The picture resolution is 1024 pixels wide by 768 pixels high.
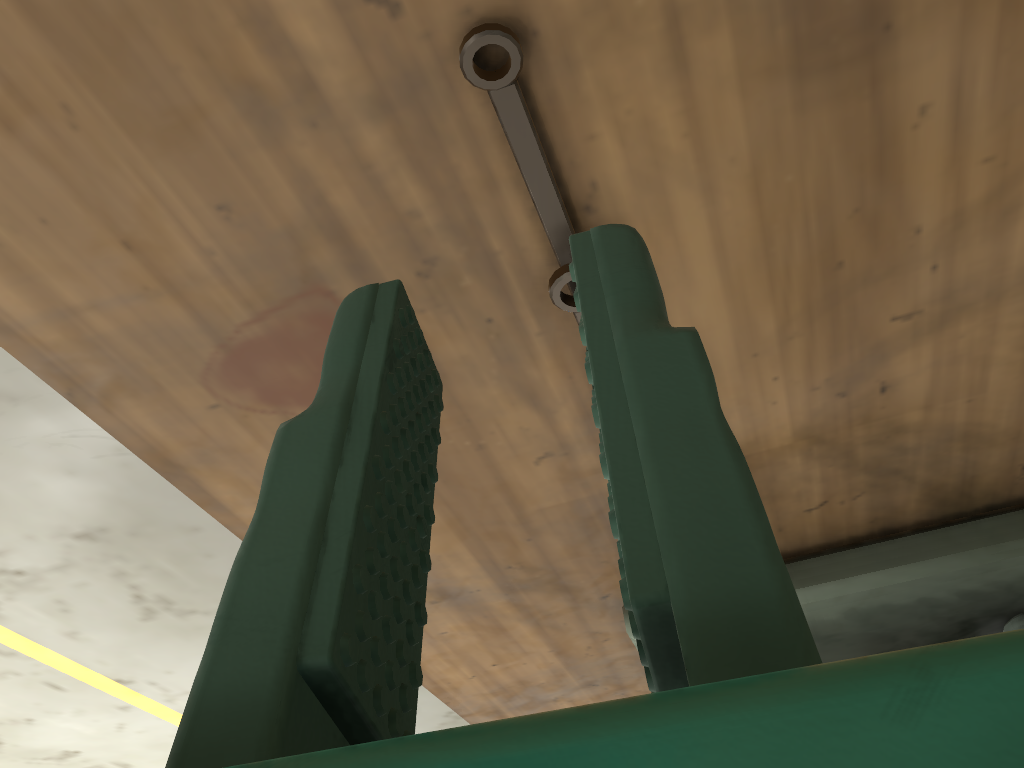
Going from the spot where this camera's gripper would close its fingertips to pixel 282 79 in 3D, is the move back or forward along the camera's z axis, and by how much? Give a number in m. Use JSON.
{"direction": "forward", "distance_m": 0.101}

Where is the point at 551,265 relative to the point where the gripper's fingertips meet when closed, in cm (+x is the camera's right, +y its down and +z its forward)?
(1.7, -2.5, 16.5)

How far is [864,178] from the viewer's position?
291 mm

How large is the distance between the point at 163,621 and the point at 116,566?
31.9 centimetres

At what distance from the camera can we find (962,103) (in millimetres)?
271

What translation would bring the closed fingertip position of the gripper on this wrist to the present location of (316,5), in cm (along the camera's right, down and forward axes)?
(-5.3, -8.6, 8.5)

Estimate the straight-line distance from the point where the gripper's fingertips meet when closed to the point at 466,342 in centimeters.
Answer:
19.3

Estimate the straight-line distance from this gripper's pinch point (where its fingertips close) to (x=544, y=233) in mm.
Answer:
157

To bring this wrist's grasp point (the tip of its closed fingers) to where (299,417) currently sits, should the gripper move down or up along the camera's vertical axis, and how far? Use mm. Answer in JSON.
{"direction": "down", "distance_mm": 24}

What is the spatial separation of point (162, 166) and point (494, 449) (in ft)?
0.635

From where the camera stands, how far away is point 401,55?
9.58 inches

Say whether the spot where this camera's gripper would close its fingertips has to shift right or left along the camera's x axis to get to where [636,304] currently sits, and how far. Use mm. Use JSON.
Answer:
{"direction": "right", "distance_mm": 18}

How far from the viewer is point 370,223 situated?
28.8 cm

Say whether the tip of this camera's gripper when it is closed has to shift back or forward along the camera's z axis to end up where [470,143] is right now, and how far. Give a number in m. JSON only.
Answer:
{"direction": "forward", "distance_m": 0.123}

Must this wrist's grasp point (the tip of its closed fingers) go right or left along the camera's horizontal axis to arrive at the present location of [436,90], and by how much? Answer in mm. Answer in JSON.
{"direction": "left", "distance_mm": 21}

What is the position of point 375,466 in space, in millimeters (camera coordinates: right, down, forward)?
(-16, 10, 96)

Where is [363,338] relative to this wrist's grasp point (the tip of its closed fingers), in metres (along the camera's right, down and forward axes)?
(-0.019, 0.013, -0.029)

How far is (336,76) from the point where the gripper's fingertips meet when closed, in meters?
0.134

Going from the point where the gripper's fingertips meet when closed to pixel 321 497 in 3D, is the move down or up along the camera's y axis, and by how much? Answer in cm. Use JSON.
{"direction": "down", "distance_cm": 3.2}

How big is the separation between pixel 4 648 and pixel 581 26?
272.3cm
